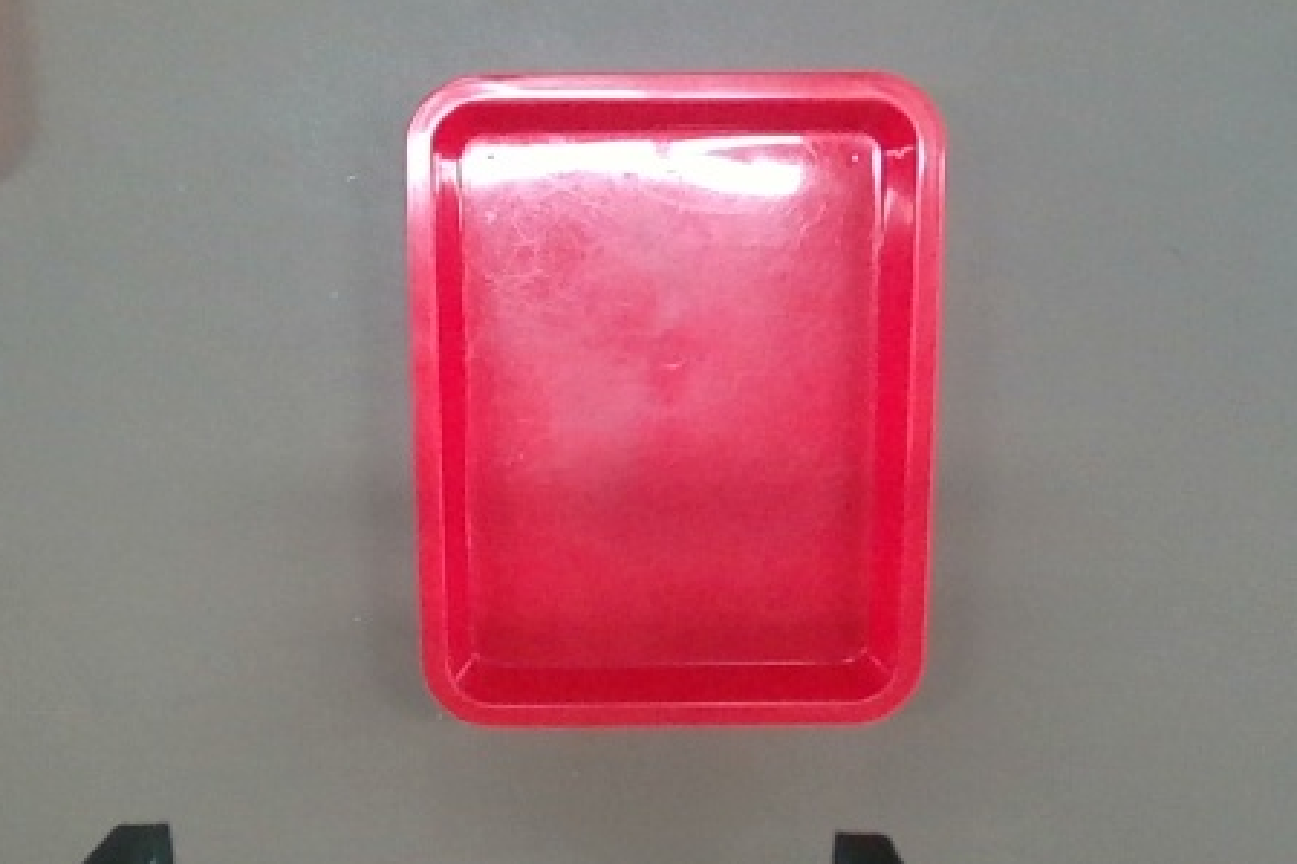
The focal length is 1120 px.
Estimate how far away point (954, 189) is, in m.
0.577
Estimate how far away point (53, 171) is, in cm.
57.6
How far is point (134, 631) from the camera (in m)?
0.616
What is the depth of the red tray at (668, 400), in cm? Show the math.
Physical span ≈ 32.9 cm
Edges: (675, 76), (675, 723)
Span in the image = 723 - 76 = 647 px
Depth = focal length · physical span / span in the image = 1120 · 32.9 / 647 = 57.0 cm
